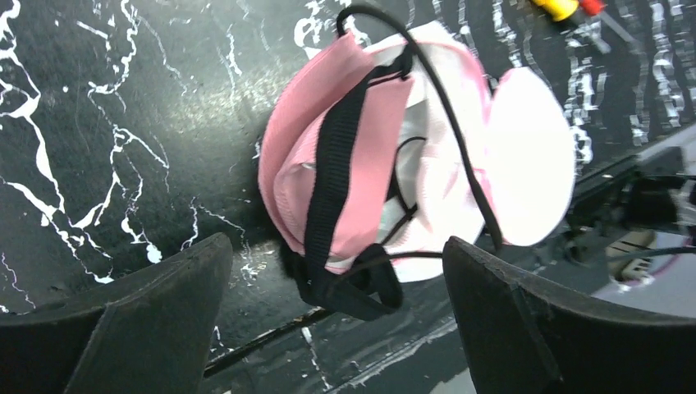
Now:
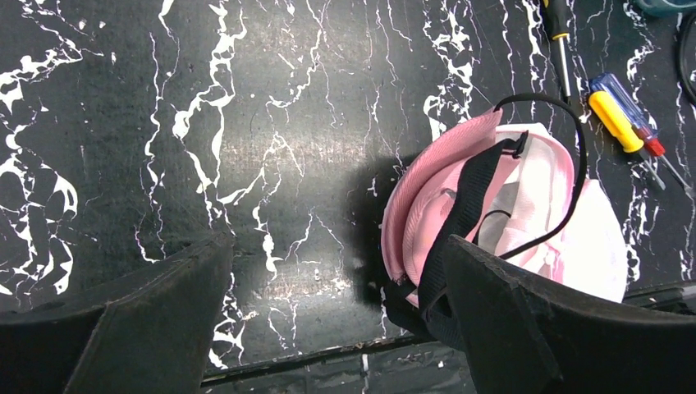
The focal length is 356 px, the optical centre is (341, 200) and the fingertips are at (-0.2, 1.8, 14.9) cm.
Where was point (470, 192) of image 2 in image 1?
[332, 158]
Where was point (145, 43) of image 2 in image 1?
out of view
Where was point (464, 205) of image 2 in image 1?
[327, 177]
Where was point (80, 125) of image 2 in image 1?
out of view
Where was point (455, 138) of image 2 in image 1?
[304, 84]
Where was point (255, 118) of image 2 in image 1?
[81, 116]
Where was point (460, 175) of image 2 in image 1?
[316, 139]
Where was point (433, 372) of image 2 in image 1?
[384, 320]
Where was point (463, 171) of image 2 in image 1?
[320, 133]
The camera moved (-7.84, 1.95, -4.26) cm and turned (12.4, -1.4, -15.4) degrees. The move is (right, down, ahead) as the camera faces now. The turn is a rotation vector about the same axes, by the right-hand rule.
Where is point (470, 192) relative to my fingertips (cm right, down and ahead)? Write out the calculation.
Match in image 1: (332, 158)
Lens distortion: small
Corrected for the turn = (332, 158) rotated by (-12.4, 1.4, 15.4) degrees = (342, 235)
Parallax in x = 342 − 470 = -128 px
Pixels from centre = 342 − 341 = 1 px
Depth = (focal length × move right − pixels from centre × move ahead) ÷ parallax = (356 × (-7.84) − 1 × (-4.26)) ÷ (-128) = (-2791.04 − (-4.26)) ÷ (-128) = -2786.78 ÷ (-128) = 21.8 cm
Right of the camera = (x − centre x) × depth ÷ focal length = (470 − 341) × 21.8 ÷ 356 = 7.9 cm
Down from the camera = (y − centre y) × depth ÷ focal length = (192 − 200) × 21.8 ÷ 356 = -0.5 cm
From the fingertips = (right, down, depth) − fingertips = (7.9, -0.5, 21.8) − (-0.2, 1.8, 14.9) = (8.1, -2.3, 6.9) cm
Between the fingers? no
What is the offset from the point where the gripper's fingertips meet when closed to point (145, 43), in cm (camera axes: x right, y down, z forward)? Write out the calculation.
Match in image 1: out of view, so can't triangulate
Depth ≈ 25.6 cm
Right of the camera ≈ -14.3 cm
Down from the camera ≈ -11.5 cm
From the fingertips = (right, down, depth) − fingertips = (-14.3, -11.5, 25.6) − (-0.2, 1.8, 14.9) = (-14.1, -13.3, 10.7) cm
Between the fingers? no
